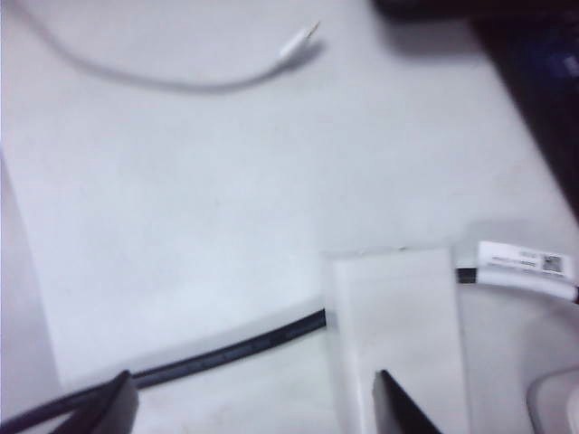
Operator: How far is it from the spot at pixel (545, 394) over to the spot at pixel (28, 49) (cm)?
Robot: 27 centimeters
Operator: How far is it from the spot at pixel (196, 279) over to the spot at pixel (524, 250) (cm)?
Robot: 14 centimeters
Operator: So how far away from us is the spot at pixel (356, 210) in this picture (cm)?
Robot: 19 centimeters
